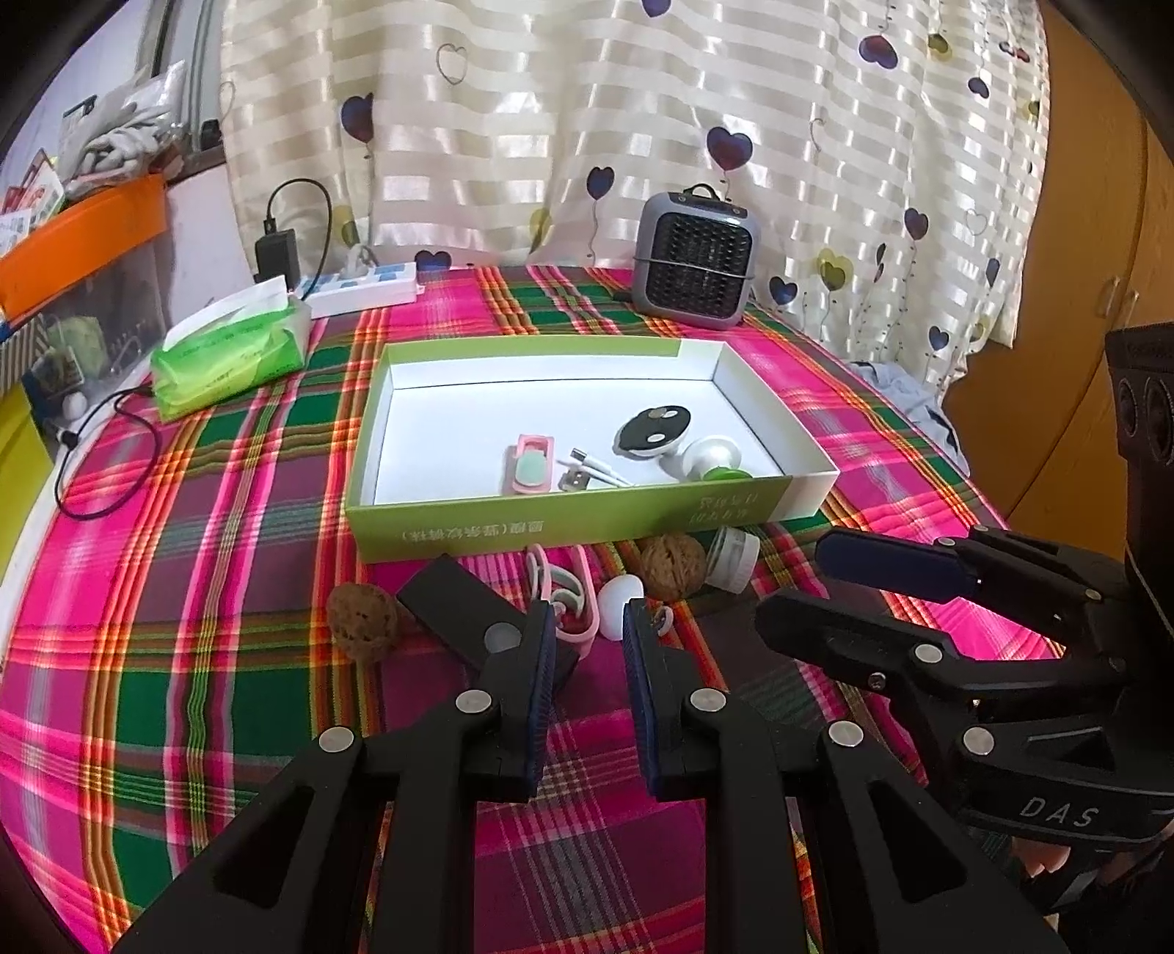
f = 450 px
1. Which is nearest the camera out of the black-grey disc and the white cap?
The white cap.
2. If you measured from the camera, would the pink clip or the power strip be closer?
The pink clip.
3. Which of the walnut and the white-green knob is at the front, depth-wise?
The walnut.
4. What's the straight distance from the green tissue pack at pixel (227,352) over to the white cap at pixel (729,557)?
Roughly 0.362 m.
